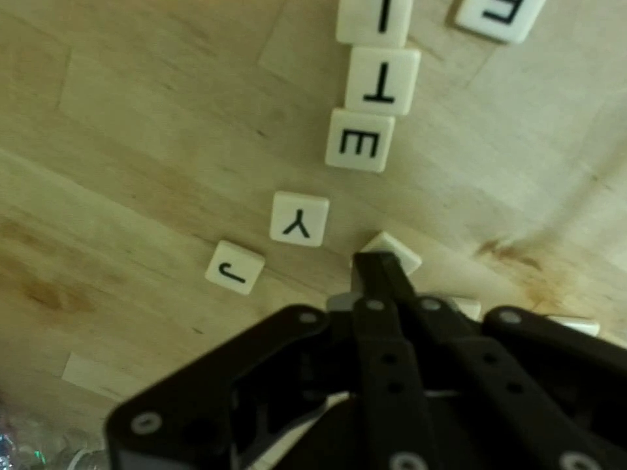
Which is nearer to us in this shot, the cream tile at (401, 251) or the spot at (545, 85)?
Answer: spot at (545, 85)
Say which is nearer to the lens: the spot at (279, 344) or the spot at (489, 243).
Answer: spot at (279, 344)
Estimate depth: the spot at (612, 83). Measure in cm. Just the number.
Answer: 14
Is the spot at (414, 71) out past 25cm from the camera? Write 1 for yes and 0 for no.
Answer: 0
